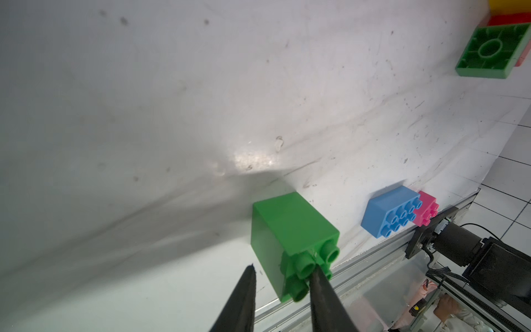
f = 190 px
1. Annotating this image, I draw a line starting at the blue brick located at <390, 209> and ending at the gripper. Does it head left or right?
Left
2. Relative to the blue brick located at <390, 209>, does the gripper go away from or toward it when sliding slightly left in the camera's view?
Away from
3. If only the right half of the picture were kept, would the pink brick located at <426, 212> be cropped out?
No
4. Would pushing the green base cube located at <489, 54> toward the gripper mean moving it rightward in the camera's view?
No
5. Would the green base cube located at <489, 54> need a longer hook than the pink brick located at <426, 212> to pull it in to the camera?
No
